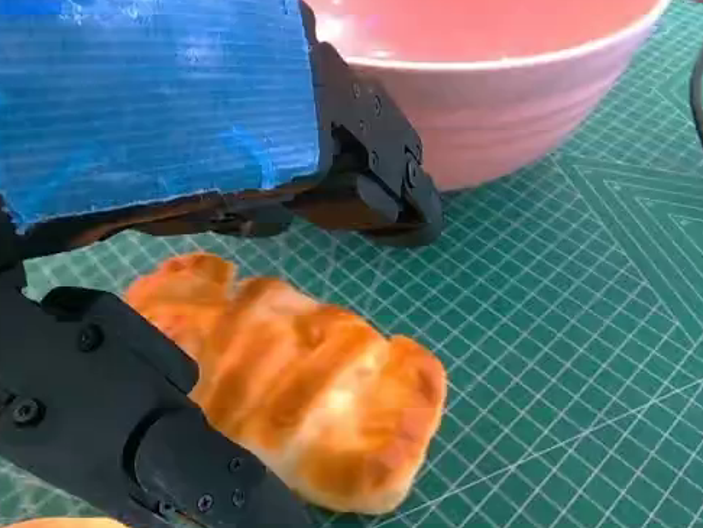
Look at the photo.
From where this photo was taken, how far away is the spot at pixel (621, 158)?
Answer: 301 millimeters
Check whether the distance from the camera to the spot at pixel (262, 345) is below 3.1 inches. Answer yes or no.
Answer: no
